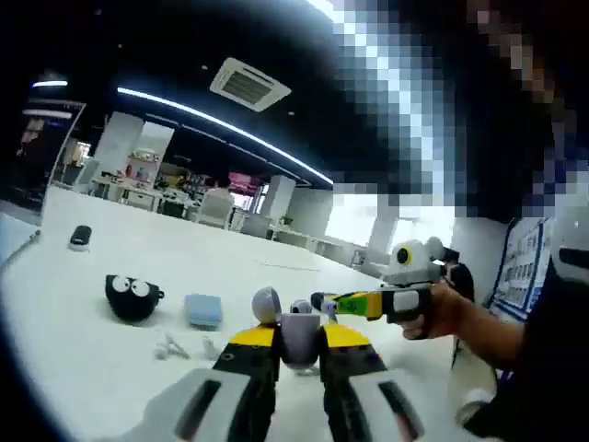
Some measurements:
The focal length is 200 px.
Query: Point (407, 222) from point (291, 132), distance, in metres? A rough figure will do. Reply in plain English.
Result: ~3.6 m
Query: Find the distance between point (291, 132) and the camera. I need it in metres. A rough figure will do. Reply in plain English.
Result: Somewhere near 3.3 m.
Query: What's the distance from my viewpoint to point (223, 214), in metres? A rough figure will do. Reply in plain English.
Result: Approximately 2.5 m.
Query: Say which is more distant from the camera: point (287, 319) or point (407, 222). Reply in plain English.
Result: It's point (407, 222).
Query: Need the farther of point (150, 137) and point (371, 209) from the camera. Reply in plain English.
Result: point (371, 209)
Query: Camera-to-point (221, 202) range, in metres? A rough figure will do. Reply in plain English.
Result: Maybe 2.5 m.
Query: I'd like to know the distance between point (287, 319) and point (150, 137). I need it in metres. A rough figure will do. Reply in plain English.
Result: The distance is about 4.3 m.
